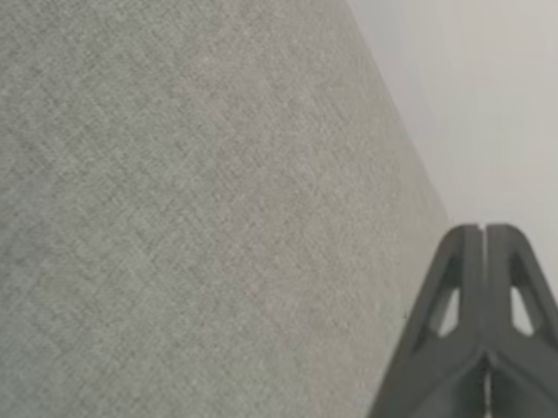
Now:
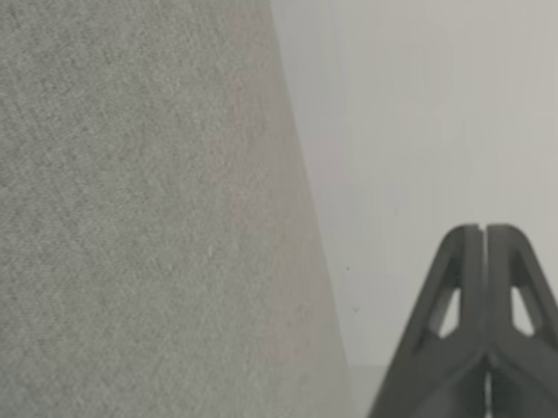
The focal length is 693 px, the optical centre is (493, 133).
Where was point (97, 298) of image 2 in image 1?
[293, 362]
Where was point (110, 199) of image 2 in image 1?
[285, 278]
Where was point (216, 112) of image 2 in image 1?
[356, 185]
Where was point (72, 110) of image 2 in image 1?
[239, 211]
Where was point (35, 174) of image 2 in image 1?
[223, 269]
